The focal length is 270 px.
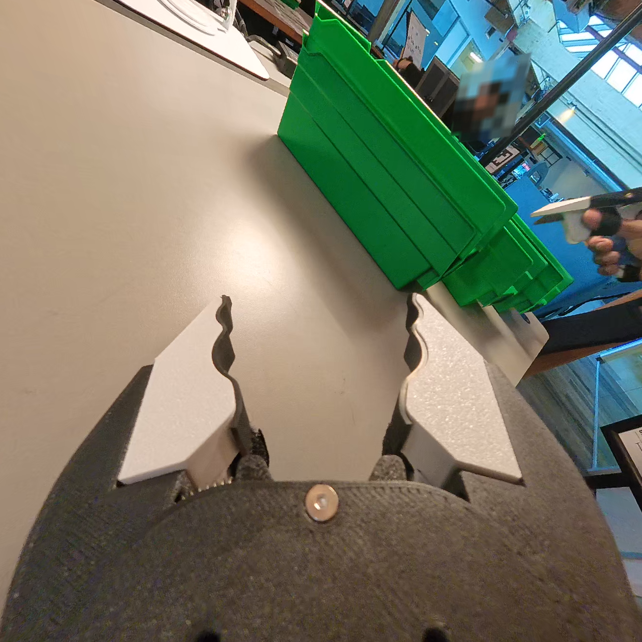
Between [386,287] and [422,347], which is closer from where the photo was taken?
[422,347]

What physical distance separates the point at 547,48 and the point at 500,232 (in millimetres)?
7060

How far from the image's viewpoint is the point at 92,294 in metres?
0.139

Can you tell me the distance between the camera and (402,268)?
0.987 feet

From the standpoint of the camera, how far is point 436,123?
1.085 ft

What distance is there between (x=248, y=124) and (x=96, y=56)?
0.468 ft

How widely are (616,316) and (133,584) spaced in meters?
1.534

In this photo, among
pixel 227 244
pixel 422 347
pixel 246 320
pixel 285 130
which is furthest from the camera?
pixel 285 130

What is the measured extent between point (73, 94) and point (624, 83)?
7.256 meters

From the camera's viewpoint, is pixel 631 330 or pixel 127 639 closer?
pixel 127 639

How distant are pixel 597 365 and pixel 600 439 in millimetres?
2473

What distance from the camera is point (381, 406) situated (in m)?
0.209

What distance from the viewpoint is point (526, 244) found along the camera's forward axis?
379mm

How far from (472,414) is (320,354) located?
0.452 feet

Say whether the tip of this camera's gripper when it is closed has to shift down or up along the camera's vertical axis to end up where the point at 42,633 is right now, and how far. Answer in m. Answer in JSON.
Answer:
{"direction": "down", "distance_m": 0.062}

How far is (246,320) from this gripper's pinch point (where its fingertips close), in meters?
0.061

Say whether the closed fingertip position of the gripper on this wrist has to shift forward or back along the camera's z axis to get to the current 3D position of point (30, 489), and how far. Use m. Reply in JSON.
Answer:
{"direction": "back", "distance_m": 0.057}

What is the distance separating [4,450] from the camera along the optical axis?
9.7cm

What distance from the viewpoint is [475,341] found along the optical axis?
0.364 m

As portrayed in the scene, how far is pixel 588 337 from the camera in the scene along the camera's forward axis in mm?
1032

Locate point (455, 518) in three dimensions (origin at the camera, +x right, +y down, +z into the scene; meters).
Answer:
(0.024, 0.035, 0.048)

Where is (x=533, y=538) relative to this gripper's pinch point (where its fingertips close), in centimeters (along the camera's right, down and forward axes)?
(3.8, 5.6, -10.4)

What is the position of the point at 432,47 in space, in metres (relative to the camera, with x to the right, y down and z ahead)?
(2.020, -4.972, 4.893)

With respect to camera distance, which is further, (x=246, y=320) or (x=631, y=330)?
(x=631, y=330)

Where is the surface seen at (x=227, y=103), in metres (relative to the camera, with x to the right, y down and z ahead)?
(-0.113, -0.264, 0.327)

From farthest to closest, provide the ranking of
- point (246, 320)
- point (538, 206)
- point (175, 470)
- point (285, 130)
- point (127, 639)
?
1. point (538, 206)
2. point (285, 130)
3. point (246, 320)
4. point (175, 470)
5. point (127, 639)

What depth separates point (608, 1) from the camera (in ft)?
12.487
